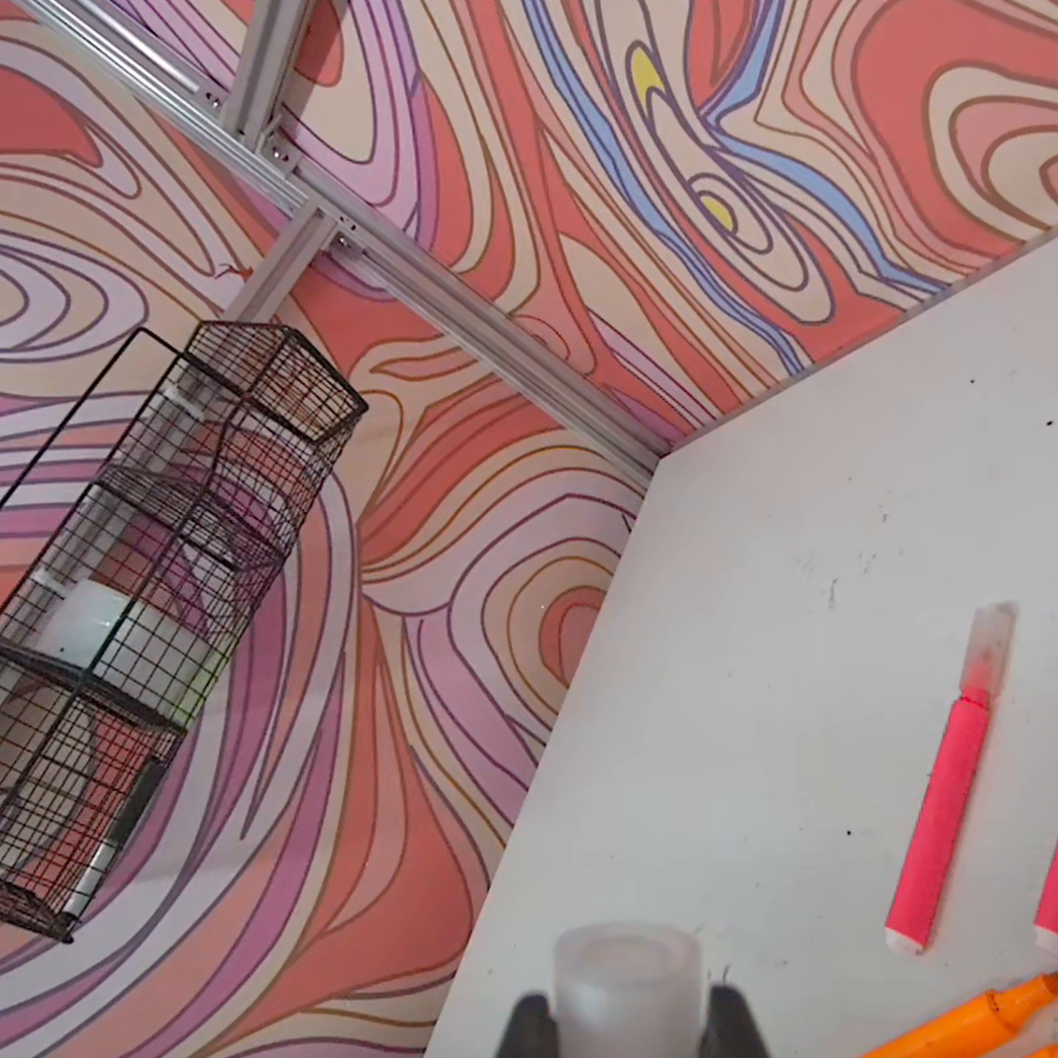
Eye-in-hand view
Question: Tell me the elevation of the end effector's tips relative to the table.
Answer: About 23.4 cm

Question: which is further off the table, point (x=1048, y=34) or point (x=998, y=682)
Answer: Point (x=1048, y=34)

